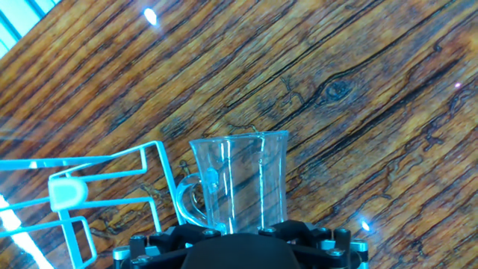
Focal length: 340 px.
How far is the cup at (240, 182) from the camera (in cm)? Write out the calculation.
Physical size: about 10.8 cm
Opposite edges: (180, 182), (284, 182)
Size in the image = 284 - 180 = 104 px
Depth = focal length * physical size / size in the image = 340 * 10.8 / 104 = 35.3 cm
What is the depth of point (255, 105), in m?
0.36
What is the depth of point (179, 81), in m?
0.37
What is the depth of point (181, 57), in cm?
37.1
